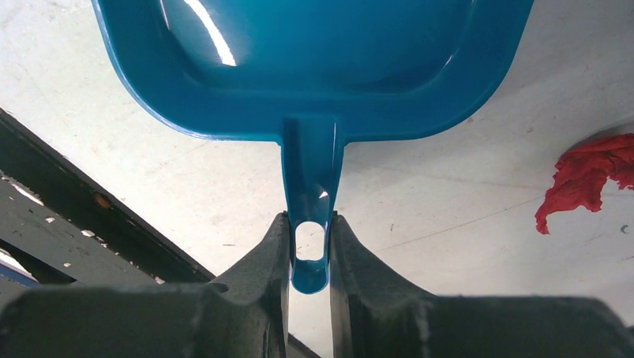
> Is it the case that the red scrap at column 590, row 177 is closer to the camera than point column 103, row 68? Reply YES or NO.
NO
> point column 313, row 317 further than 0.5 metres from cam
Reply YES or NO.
NO
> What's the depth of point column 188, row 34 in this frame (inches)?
4.7 inches from the camera.
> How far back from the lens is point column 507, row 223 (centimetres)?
20.7 centimetres.
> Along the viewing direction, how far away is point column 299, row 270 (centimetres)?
Depth: 13.8 centimetres.
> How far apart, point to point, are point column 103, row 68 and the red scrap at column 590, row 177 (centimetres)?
I'd say 21.9 centimetres.
